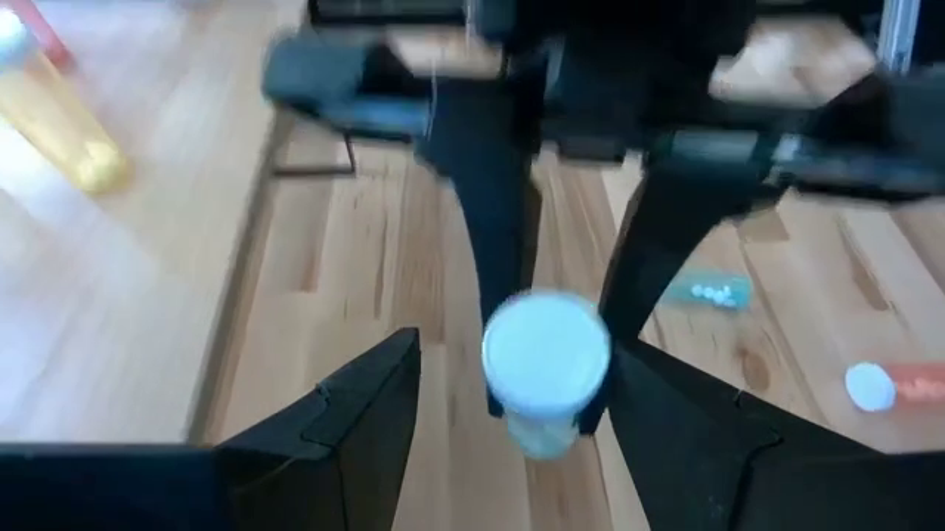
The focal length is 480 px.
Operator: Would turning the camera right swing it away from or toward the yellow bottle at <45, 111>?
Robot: away from
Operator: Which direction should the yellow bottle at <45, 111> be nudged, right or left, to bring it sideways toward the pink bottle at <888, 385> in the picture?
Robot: right
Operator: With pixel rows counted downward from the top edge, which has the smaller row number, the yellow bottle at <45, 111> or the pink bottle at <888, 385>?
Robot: the yellow bottle
